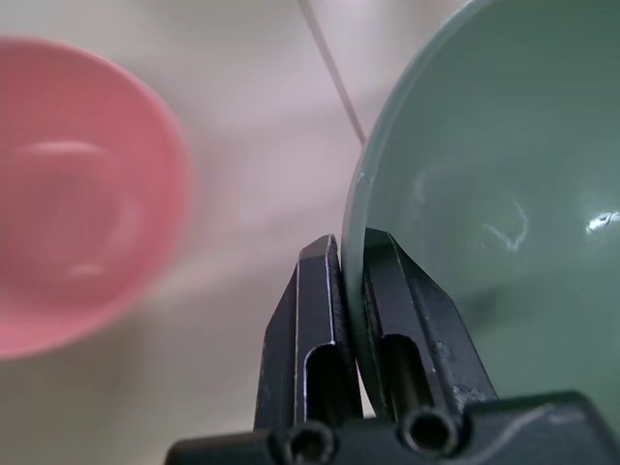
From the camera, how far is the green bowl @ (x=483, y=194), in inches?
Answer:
That's 4.7 in.
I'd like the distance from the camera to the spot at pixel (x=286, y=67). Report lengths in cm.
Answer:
25.6 cm or so.
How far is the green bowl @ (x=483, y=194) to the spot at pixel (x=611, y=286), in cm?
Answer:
Around 5.4 cm.
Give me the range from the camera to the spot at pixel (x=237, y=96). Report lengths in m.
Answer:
The spot at pixel (x=237, y=96) sits about 0.242 m away.
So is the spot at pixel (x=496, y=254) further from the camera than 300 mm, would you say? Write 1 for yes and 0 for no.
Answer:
0
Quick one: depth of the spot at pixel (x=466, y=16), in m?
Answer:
It's 0.077 m away.
